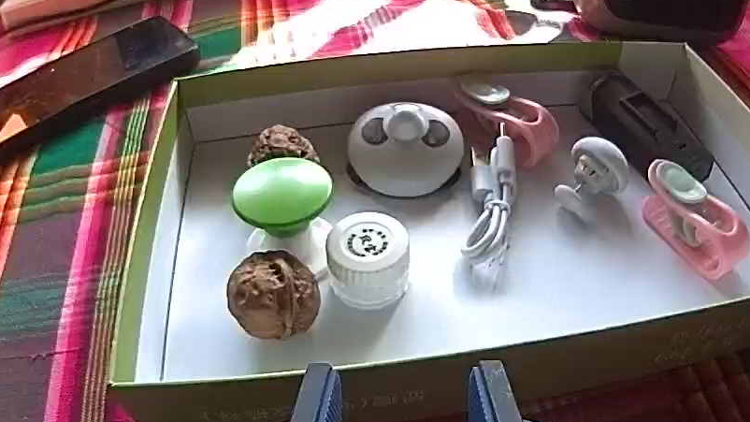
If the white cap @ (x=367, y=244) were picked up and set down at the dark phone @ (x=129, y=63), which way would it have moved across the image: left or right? left
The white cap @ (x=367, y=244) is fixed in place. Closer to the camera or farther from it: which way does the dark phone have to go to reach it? closer
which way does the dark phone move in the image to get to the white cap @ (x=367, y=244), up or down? down
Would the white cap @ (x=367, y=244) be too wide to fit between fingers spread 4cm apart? no
